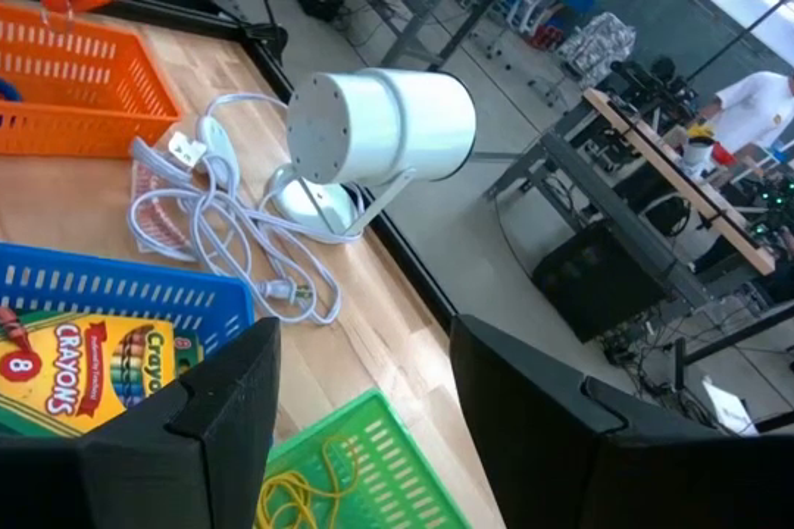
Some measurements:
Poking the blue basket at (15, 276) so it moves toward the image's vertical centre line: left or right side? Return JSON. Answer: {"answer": "left"}
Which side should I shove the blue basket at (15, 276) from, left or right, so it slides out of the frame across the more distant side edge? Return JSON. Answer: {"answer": "left"}
